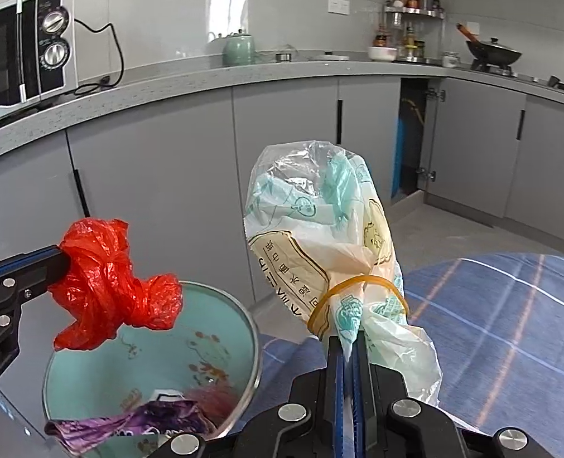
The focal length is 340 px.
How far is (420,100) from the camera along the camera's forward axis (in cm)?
162.9

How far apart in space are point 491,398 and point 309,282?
6.86 inches

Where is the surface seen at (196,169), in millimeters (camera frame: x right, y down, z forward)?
(-201, -139, 782)

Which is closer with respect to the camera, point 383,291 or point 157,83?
point 383,291

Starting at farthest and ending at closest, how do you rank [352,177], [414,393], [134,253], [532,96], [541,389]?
[532,96] > [134,253] > [541,389] > [352,177] > [414,393]

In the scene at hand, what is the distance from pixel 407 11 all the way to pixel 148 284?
7.316 ft

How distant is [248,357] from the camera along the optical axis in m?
0.333

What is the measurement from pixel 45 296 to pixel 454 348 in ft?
2.411

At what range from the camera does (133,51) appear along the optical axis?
1.054 meters

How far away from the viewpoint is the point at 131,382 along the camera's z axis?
0.370 metres

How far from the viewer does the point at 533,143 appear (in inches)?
49.32

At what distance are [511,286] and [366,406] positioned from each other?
29.5cm

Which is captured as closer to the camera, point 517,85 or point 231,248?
point 231,248

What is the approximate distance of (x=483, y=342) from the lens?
0.235 meters

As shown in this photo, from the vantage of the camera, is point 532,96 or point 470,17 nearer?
point 532,96

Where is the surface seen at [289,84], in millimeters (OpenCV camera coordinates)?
(10, -389, 877)

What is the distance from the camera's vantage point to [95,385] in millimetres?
317

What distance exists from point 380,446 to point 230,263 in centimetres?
91.1

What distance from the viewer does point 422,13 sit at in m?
1.725

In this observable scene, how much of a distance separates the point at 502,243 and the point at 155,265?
59.33 inches

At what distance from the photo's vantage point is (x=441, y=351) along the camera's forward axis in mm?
233

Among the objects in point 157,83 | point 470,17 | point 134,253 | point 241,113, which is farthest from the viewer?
point 470,17

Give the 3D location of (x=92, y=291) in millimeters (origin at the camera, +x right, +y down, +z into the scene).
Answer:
(-104, 31, 165)
